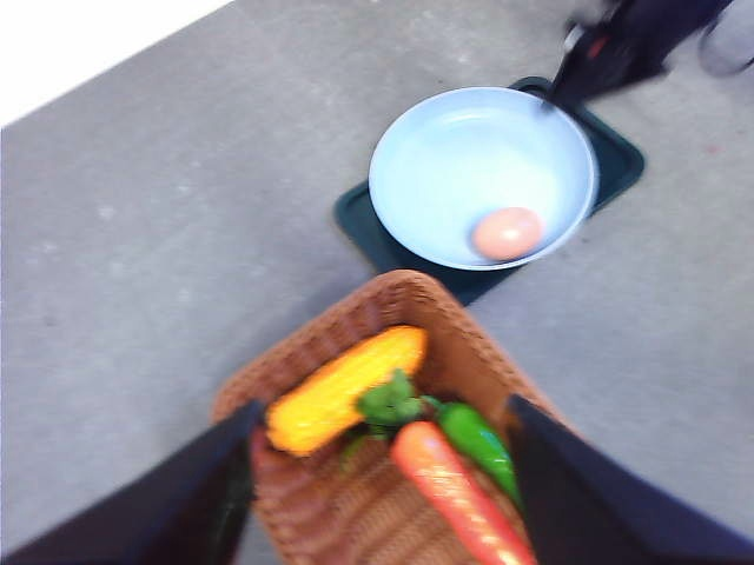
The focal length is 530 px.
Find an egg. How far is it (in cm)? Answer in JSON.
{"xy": [507, 234], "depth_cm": 47.1}
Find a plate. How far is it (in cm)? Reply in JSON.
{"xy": [460, 152], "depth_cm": 54.5}
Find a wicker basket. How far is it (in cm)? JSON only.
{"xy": [352, 318], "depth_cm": 41.8}
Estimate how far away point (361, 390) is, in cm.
39.0
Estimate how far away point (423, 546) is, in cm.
37.9
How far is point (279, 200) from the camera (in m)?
0.547
